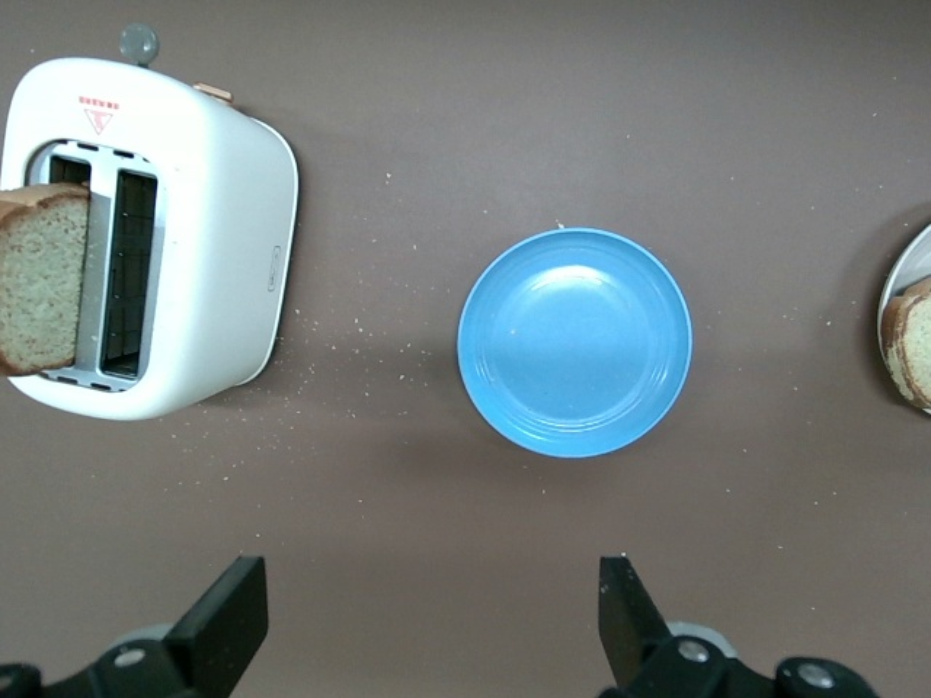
Before I do anything, I need to know how wide the blue plate at <576, 326> is. Answer in centimeters. Roughly is fine. Leave out the unit. 20
